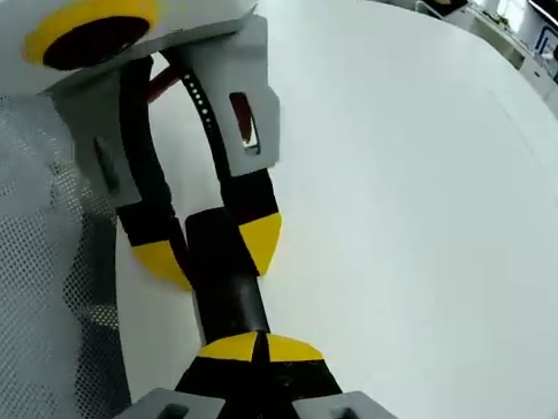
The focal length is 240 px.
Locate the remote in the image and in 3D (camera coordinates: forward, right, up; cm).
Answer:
(229,291), at (14.2, -3.0, -5.1)

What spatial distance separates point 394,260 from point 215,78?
15.8 centimetres

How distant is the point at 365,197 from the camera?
0.180 metres

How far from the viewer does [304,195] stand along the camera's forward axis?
0.181m

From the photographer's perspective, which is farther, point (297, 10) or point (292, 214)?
point (297, 10)

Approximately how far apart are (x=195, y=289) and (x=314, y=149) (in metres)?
0.145

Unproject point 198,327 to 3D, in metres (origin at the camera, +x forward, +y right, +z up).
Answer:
(0.138, -0.051, -0.077)

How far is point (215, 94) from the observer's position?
0.086 m

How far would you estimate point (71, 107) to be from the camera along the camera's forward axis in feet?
0.220

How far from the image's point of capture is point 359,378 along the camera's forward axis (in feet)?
0.407

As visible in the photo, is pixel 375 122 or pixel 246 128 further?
pixel 375 122

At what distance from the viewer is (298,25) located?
326mm

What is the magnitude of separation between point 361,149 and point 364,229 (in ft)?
0.249

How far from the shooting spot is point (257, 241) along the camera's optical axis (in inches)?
5.21

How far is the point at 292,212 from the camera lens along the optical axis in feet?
0.572

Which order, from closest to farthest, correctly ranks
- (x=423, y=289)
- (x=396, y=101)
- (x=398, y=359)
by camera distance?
(x=398, y=359) → (x=423, y=289) → (x=396, y=101)

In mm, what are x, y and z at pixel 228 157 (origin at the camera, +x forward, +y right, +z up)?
(102, -22, 23)

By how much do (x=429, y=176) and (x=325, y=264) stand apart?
13.1cm
